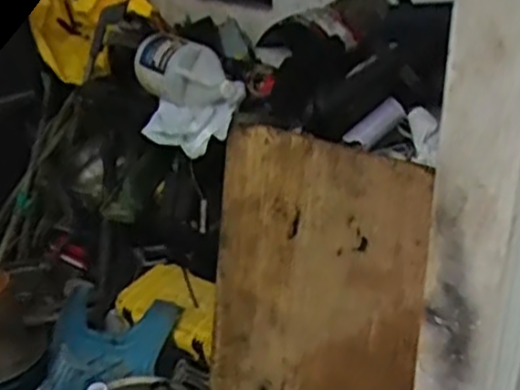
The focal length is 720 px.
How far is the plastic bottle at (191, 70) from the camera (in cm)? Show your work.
Edge pixels: (134, 56), (237, 91)
Real span: about 25.2 cm
Span in pixels = sqrt((237 - 134)^2 + (91 - 56)^2) = 109 px
Depth = focal length * real span / span in pixels = 720 * 25.2 / 109 = 166.5 cm
